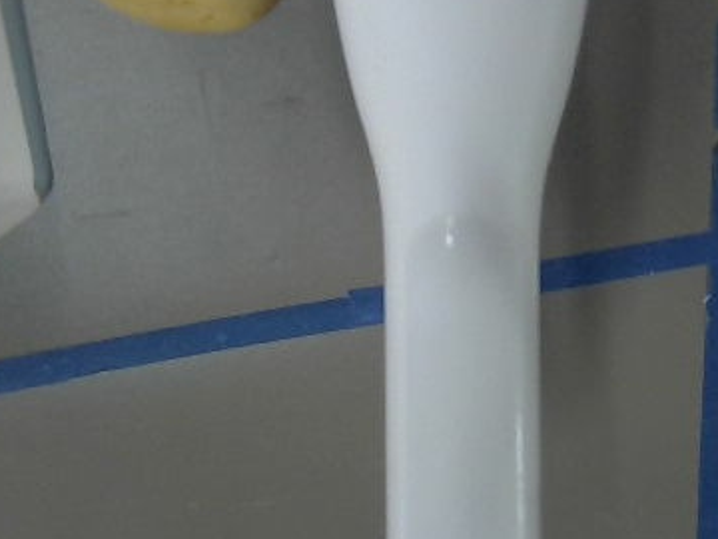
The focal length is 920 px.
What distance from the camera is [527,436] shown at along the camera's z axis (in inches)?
5.56

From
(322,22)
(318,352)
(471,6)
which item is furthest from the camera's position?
(318,352)

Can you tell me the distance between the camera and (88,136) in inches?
8.72

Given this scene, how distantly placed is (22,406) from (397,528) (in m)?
0.15

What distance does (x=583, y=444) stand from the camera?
0.27 metres

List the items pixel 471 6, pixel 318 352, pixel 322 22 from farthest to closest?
pixel 318 352 → pixel 322 22 → pixel 471 6

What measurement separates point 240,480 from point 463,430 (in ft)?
0.47

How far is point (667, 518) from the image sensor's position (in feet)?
0.93

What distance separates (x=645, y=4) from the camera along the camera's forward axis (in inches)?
8.53

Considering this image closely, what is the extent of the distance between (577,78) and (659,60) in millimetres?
20

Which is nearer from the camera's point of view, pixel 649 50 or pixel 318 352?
pixel 649 50

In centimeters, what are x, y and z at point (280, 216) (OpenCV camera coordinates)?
(-2.0, -1.3, 23.3)

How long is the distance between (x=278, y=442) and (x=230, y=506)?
2.7 centimetres

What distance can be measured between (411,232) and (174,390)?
13.3cm

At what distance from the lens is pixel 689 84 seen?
0.22 meters

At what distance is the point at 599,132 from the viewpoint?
0.23 metres

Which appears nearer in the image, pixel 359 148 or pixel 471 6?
pixel 471 6

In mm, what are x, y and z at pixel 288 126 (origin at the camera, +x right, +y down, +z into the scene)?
(-17, -34, 223)

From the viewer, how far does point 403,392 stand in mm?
142

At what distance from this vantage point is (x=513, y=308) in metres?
0.14

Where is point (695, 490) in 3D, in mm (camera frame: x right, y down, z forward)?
(105, 69, 280)

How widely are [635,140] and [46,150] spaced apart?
0.14 metres

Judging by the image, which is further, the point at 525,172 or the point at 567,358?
the point at 567,358
